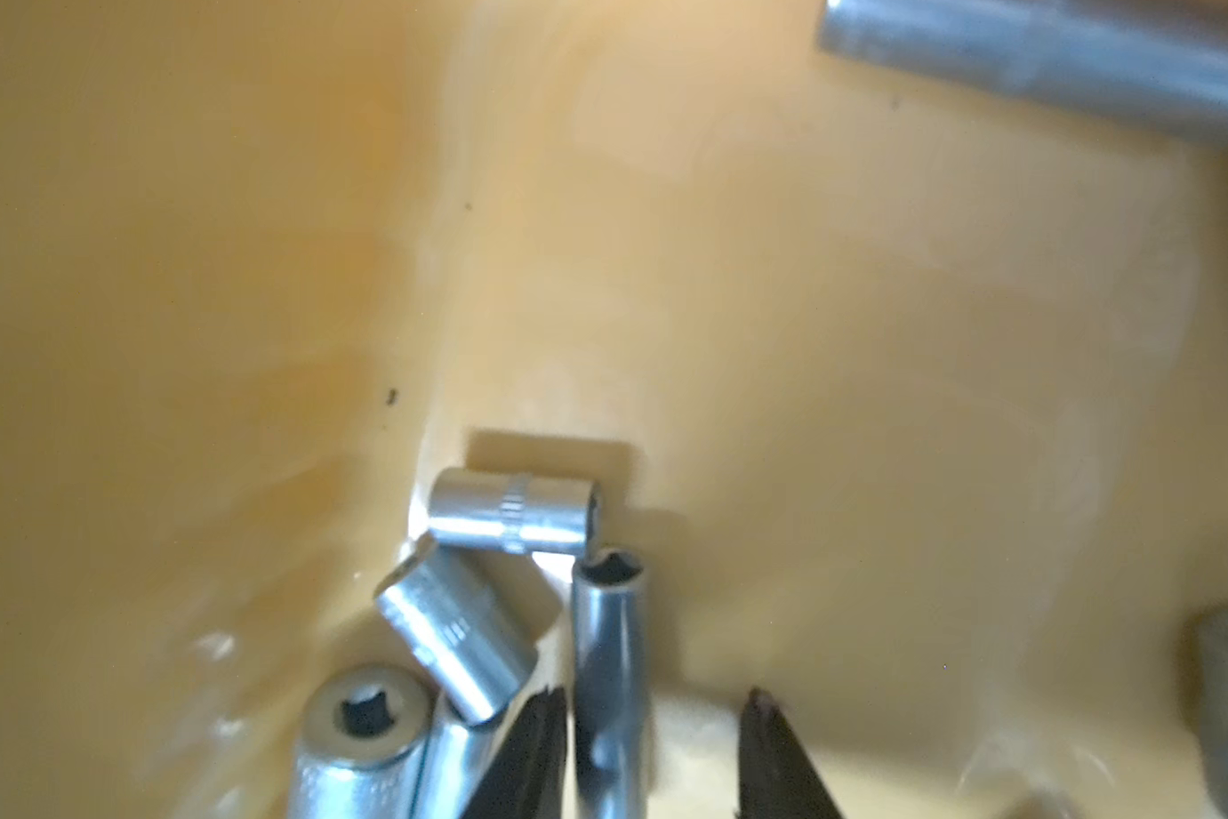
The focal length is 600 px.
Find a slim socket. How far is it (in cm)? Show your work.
Location: (609, 716)
Opposite edges: (573, 710), (650, 708)
Size in the image = sqrt((650 - 573)^2 + (710 - 708)^2) = 77 px
Real size ≈ 1.2 cm
Depth = focal length * real size / size in the image = 600 * 1.2 / 77 = 9.4 cm
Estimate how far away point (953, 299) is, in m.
0.077
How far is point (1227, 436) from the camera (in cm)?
7.5
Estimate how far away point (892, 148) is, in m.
0.074
